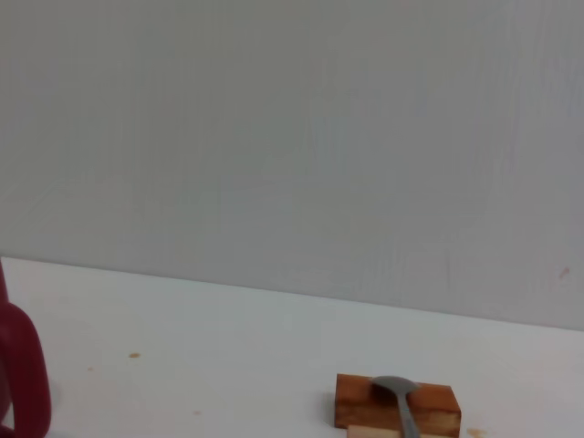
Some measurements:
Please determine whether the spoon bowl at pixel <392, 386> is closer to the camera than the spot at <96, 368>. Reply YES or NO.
YES
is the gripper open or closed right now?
you can't really tell, since no pair of gripper fingers is clearly in view.
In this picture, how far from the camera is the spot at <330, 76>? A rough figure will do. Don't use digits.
four hundred twenty-nine millimetres
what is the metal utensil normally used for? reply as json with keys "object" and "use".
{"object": "spoon", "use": "scooping, stirring or eating food"}
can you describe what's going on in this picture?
a mostly empty white surface sits in front of a plain grey wall. near the bottom there's a metal spoon resting on a reddish-brown wooden block, with a bit of lighter wood in front of it. a dark red curved object is partly visible at the left edge, and there are a few small brownish marks on the surface.
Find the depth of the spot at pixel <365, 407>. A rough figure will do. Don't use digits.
two hundred seventy millimetres
